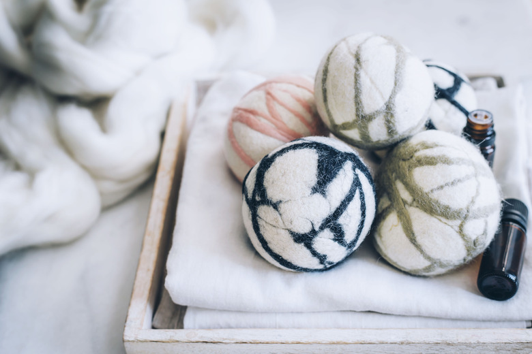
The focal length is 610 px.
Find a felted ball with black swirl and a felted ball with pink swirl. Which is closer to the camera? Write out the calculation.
Felted ball with black swirl: at (309, 203), depth: about 29.4 cm
Felted ball with pink swirl: at (270, 120), depth: about 33.9 cm
Compare the depths: 29.4 < 33.9
Answer: felted ball with black swirl
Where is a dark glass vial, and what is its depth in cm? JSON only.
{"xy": [505, 253], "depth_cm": 31.0}
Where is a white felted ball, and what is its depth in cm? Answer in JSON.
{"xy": [435, 203], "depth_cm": 29.7}
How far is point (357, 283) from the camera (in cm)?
31.9
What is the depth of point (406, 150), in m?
0.31
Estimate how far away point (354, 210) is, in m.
0.30
